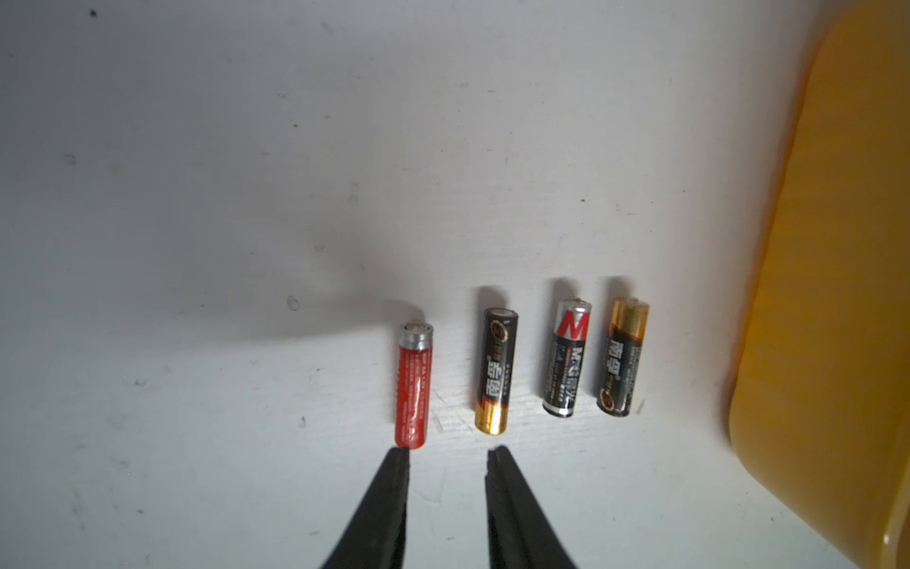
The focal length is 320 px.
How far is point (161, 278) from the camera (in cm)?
11.7
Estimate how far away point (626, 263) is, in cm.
14.3
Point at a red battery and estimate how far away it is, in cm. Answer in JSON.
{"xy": [415, 334], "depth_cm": 12.4}
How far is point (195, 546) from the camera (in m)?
0.137
